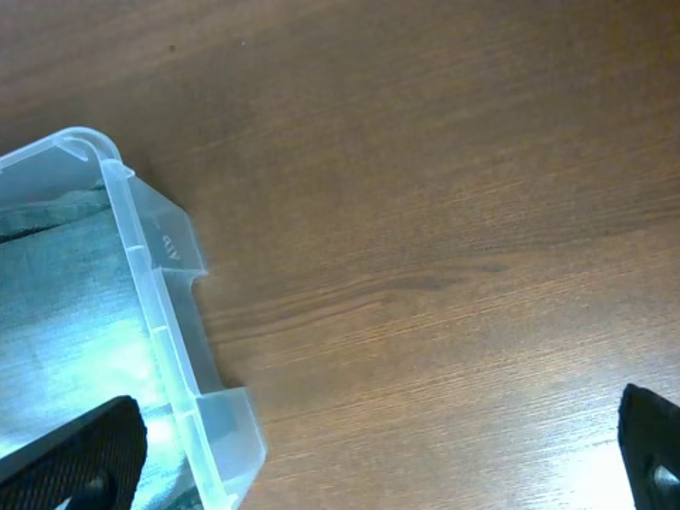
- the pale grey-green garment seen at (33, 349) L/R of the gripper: left
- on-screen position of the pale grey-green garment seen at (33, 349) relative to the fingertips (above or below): above
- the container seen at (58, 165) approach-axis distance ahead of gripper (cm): 22.9
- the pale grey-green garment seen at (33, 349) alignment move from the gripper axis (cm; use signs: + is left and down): 27.4, 15.8
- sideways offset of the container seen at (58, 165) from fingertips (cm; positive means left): 20.4
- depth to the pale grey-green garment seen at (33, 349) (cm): 37.8
